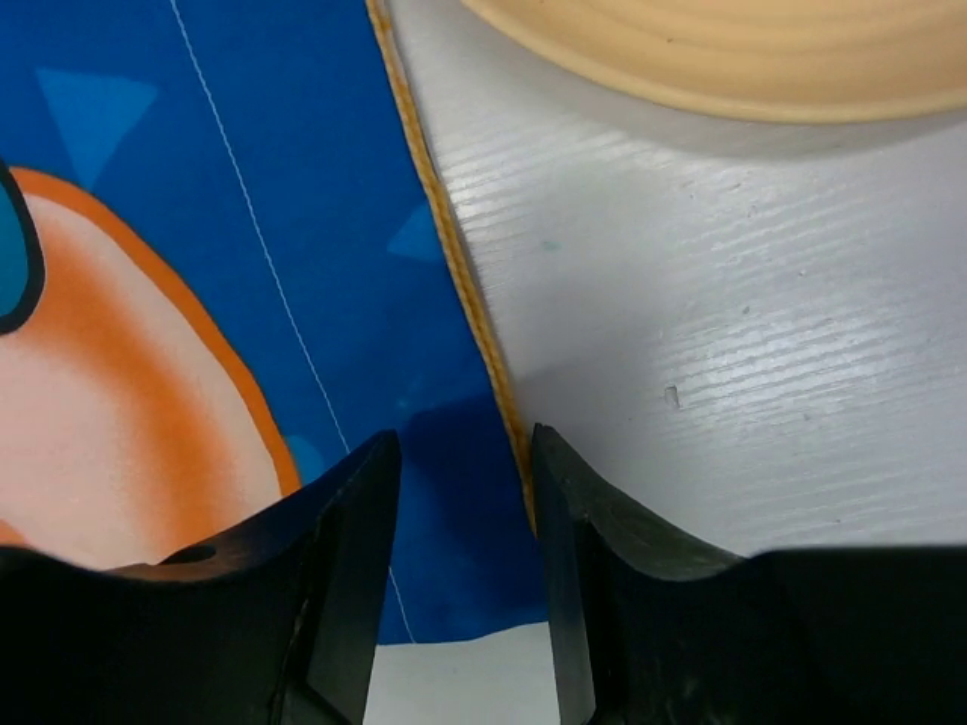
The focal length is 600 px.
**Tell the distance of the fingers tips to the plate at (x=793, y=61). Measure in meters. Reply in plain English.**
Distance from the fingertips to the plate at (x=793, y=61): 0.109 m.

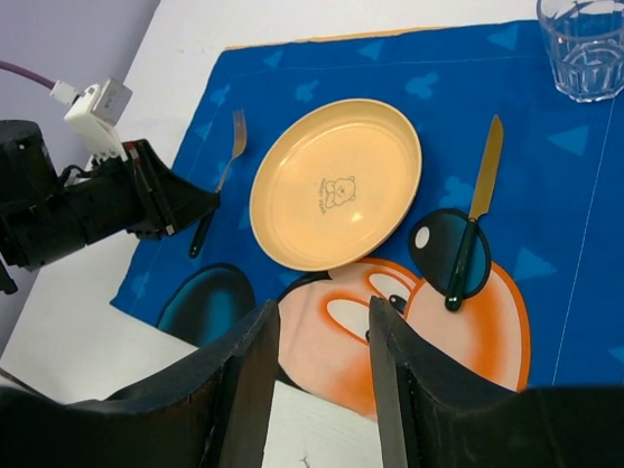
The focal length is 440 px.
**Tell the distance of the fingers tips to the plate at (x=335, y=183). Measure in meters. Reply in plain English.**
Distance from the fingertips to the plate at (x=335, y=183): 0.342 m.

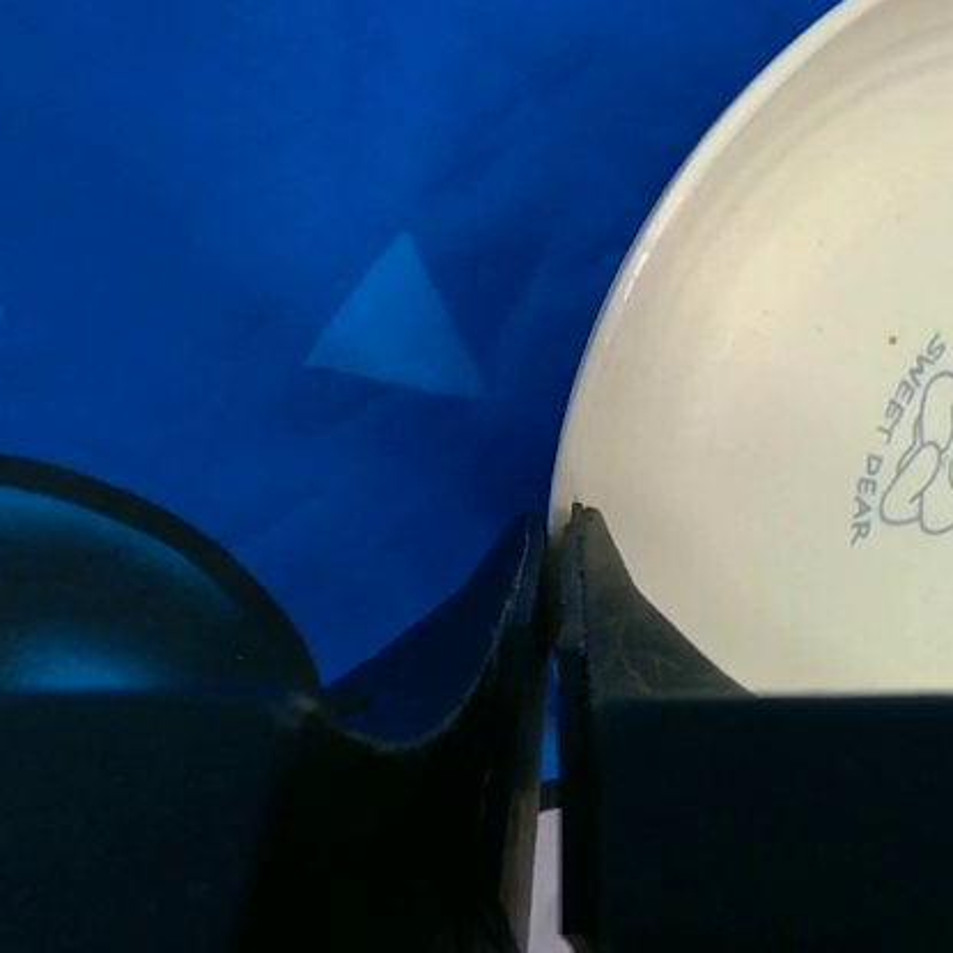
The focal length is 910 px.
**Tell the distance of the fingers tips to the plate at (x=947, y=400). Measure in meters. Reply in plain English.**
Distance from the fingertips to the plate at (x=947, y=400): 0.093 m.

